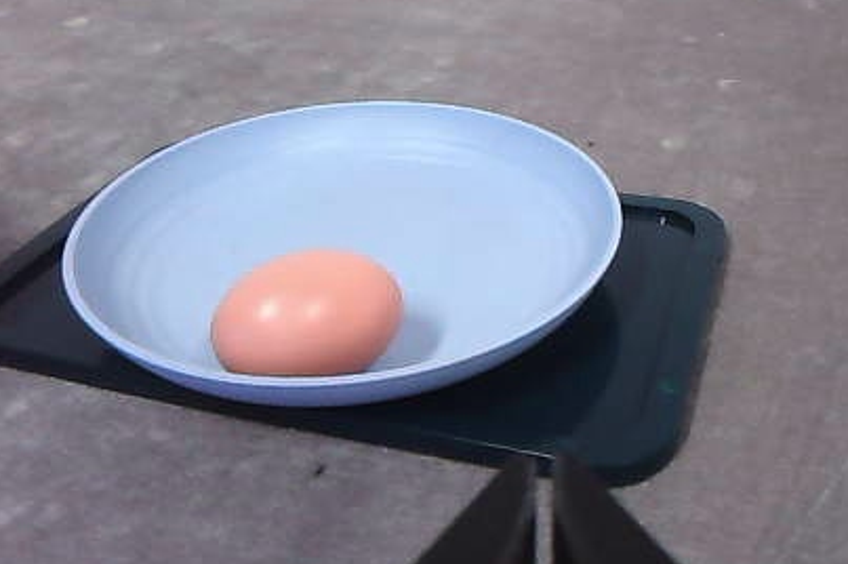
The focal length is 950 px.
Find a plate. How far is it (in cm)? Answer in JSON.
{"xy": [491, 217], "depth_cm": 39.0}
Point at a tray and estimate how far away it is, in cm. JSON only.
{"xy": [602, 390], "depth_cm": 31.1}
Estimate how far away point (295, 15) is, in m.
0.64
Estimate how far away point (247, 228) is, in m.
0.39
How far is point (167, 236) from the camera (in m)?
0.37
